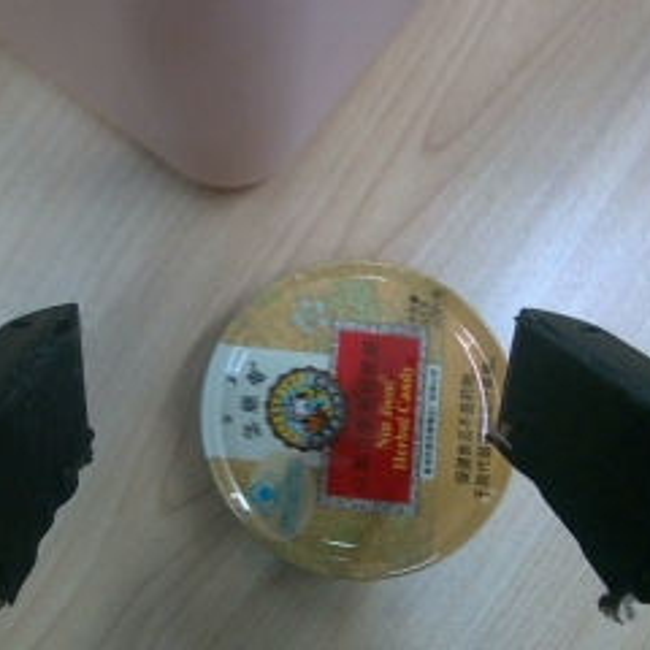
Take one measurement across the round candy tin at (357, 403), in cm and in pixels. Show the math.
Actual size ≈ 6.8 cm
Endpoints: (357, 264), (357, 578)
Apparent size = 578 - 264 = 314 px
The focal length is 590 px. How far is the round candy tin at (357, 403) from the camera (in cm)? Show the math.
Depth = focal length × actual size / apparent size = 590 × 6.8 / 314 = 12.8 cm
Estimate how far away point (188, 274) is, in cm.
15.8
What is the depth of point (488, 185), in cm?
15.8
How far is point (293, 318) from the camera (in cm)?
13.2
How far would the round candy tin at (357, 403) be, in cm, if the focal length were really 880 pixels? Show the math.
Depth = focal length × actual size / apparent size = 880 × 6.8 / 314 = 19.1 cm
